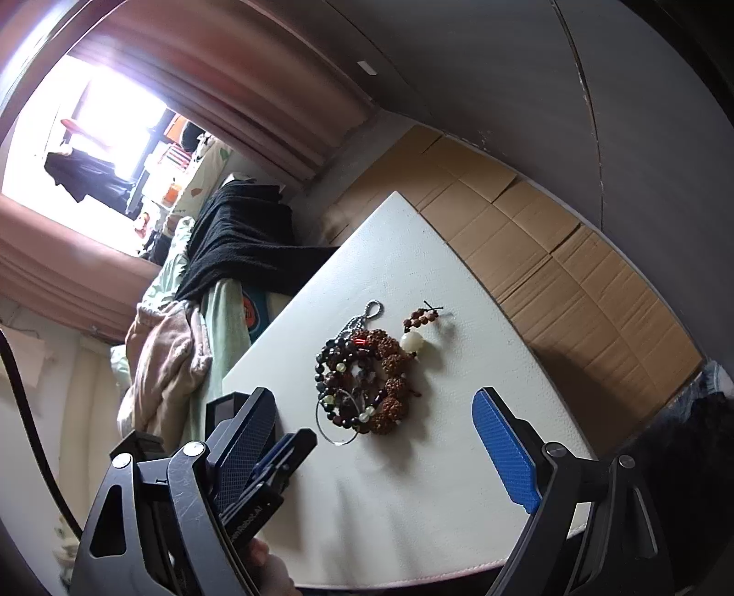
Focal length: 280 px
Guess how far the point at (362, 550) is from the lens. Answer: I'd say 18.7 cm.
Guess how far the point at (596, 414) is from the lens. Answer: I'd say 40.5 cm.
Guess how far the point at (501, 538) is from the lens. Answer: I'd say 12.8 cm.
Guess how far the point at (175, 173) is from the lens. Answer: I'd say 169.2 cm.
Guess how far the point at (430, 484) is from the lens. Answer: I'd say 17.9 cm.
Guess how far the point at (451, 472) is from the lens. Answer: I'd say 17.3 cm.
